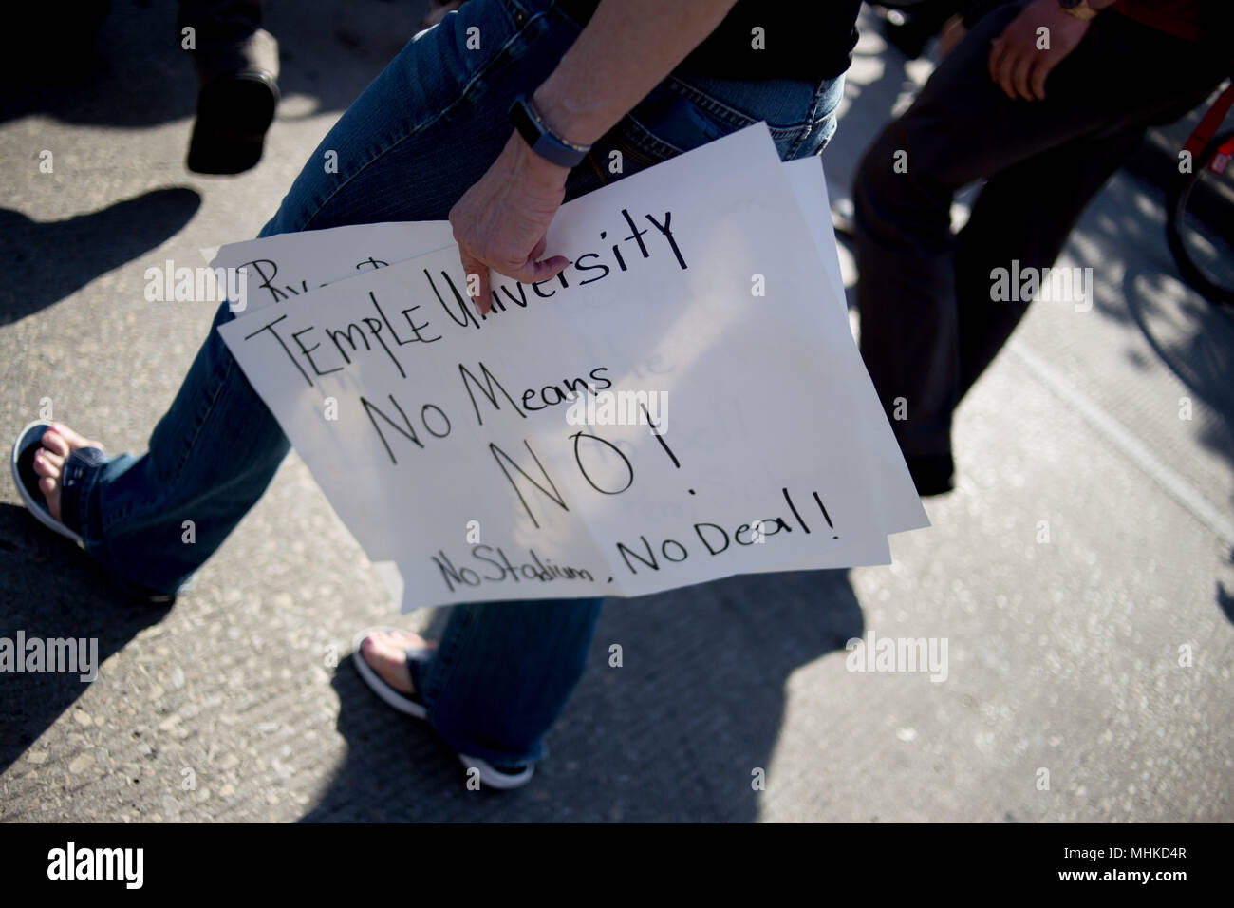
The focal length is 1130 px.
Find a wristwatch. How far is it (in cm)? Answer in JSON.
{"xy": [544, 136], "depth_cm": 80.3}
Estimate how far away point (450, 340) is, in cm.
94.7
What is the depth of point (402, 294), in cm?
93.7
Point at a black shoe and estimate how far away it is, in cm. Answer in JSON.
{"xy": [233, 122], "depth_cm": 163.2}
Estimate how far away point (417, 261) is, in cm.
92.3
